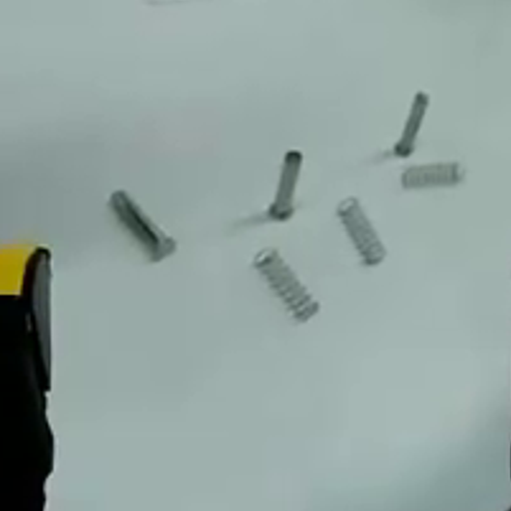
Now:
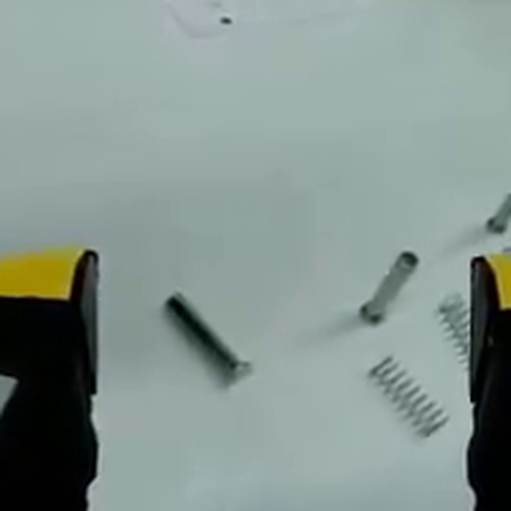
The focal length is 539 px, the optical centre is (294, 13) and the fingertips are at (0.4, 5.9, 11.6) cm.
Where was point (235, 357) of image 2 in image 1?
[163, 235]
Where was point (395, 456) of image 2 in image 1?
[286, 323]
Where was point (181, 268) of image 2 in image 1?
[129, 175]
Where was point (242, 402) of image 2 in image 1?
[167, 273]
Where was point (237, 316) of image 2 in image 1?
[171, 211]
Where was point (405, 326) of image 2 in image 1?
[308, 223]
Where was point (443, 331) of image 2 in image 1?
[341, 230]
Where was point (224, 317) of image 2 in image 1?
[159, 210]
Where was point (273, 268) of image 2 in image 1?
[202, 175]
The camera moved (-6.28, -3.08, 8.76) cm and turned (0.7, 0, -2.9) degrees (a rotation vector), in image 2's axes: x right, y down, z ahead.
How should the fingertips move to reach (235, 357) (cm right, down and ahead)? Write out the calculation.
Match in image 1: (163, 235)
Lens distortion: too large to triangulate
Depth ≈ 23.8 cm
Right of the camera ≈ -3.1 cm
Down from the camera ≈ 17.9 cm
From the fingertips = (right, down, depth) - fingertips = (-3.1, 17.9, 23.8) - (0.4, 5.9, 11.6) = (-3.5, 12.0, 12.2) cm
Between the fingers? no
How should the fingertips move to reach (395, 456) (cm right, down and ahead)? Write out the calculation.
Match in image 1: (286, 323)
Lens distortion: too large to triangulate
Depth ≈ 20.0 cm
Right of the camera ≈ 5.1 cm
Down from the camera ≈ 22.3 cm
From the fingertips = (right, down, depth) - fingertips = (5.1, 22.3, 20.0) - (0.4, 5.9, 11.6) = (4.7, 16.4, 8.4) cm
Between the fingers? no
